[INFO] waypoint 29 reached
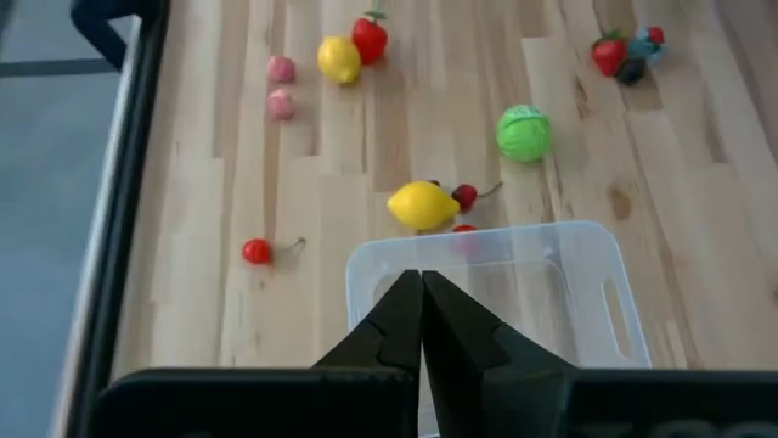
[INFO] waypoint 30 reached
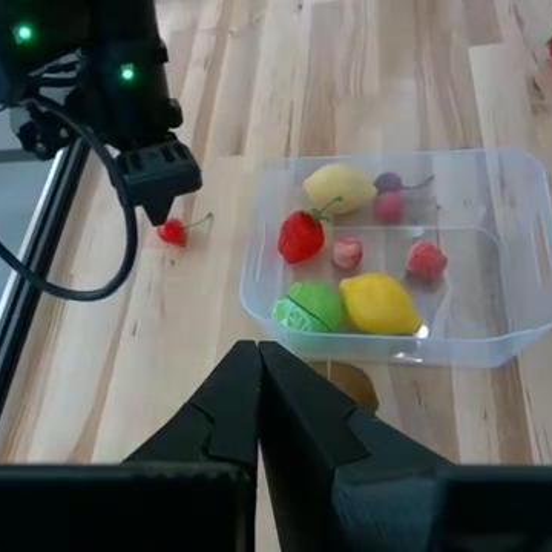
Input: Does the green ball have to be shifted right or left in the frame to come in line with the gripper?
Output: Left.
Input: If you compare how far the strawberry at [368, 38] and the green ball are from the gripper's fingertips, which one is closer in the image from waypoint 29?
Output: The green ball.
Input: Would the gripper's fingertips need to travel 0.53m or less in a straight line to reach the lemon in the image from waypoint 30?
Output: Yes.
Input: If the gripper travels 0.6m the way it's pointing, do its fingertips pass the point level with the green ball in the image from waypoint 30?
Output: Yes.
